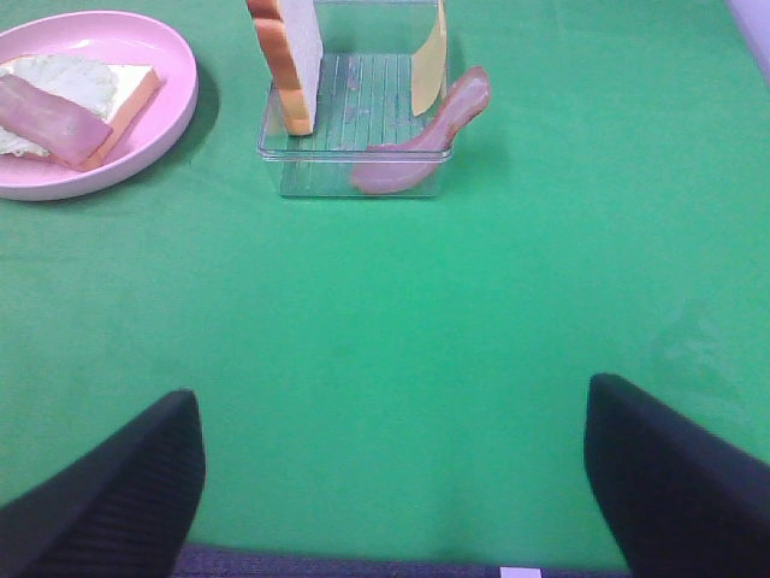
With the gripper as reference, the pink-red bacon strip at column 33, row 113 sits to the left.
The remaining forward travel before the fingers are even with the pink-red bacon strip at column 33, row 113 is 35cm.
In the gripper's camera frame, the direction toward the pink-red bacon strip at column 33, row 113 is up.
